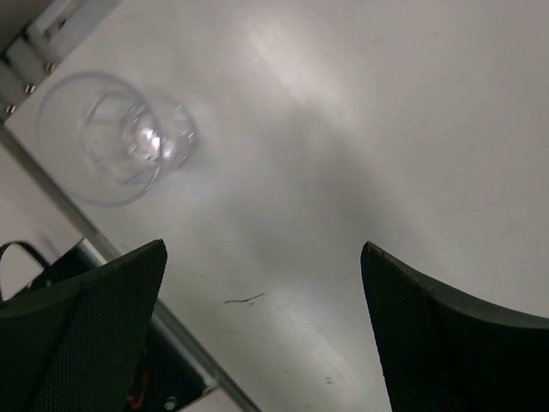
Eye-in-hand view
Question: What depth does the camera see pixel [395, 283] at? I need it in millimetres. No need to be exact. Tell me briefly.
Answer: Roughly 103 mm.

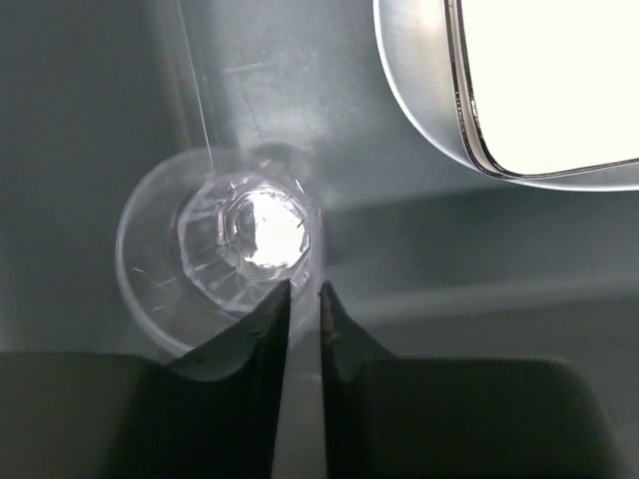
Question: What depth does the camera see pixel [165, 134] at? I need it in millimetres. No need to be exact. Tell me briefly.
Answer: Roughly 223 mm.

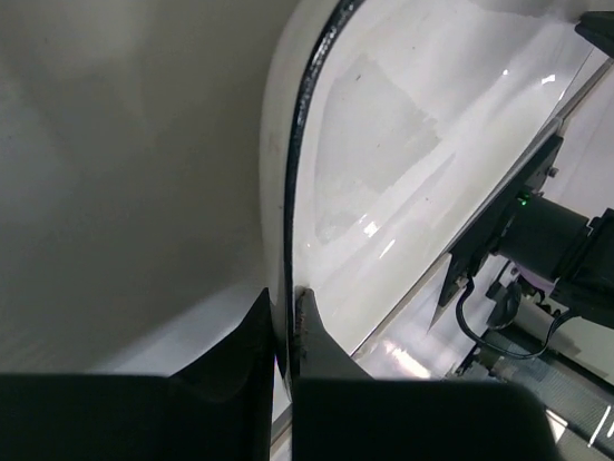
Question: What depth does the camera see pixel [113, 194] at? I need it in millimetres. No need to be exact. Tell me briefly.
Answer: Roughly 97 mm.

